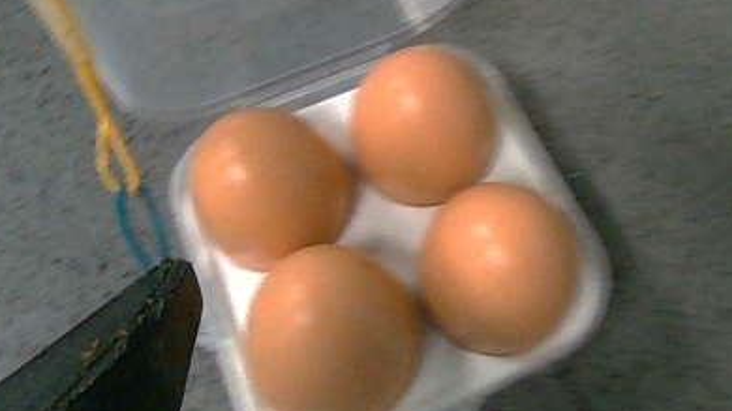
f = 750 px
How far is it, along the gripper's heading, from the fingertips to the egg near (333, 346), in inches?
1.5 in.
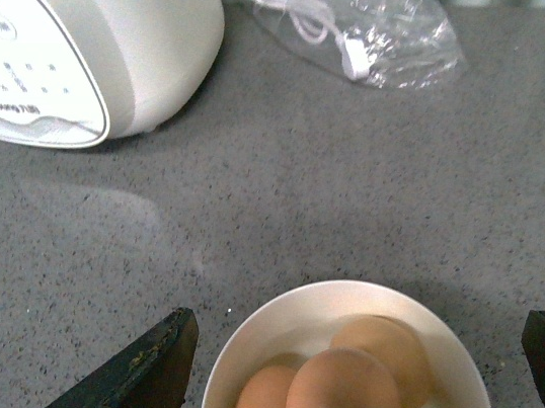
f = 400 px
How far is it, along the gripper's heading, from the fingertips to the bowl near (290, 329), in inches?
3.0 in.
